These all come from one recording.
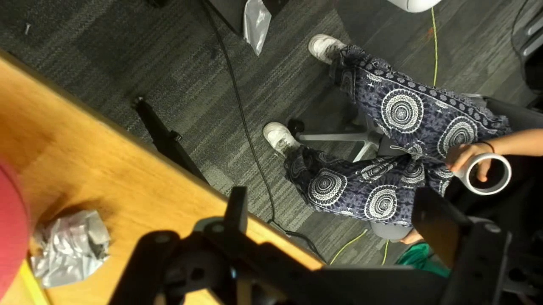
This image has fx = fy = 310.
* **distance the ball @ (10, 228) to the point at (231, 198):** 9.5cm
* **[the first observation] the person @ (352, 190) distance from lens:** 89.6cm
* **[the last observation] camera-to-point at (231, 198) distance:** 14.1cm
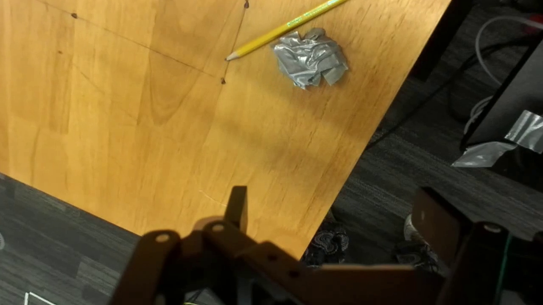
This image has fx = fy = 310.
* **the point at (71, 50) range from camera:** 30.7cm
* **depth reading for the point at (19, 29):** 31.0cm
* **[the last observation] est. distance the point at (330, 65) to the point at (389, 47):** 5.1cm
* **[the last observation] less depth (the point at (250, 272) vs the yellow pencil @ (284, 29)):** The point at (250, 272)
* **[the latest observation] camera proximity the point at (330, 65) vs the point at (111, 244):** The point at (330, 65)
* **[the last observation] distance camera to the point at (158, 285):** 8.6cm
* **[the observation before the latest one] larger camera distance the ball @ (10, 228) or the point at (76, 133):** The point at (76, 133)
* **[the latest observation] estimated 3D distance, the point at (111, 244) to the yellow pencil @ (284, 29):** 175.7cm
